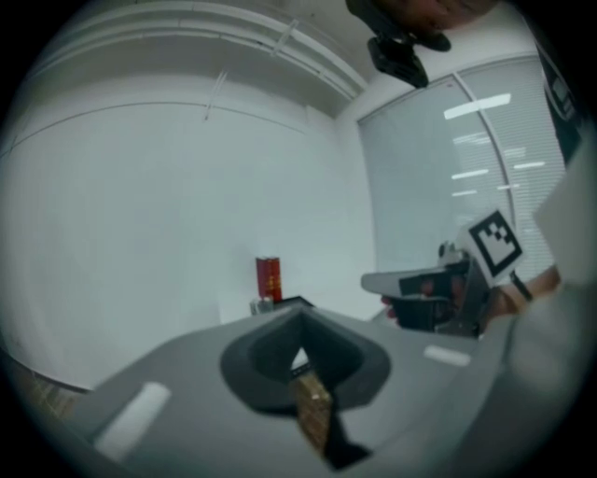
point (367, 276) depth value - 173 mm
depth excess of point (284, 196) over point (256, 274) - 141 mm
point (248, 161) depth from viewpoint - 872 mm
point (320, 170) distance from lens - 1235 mm
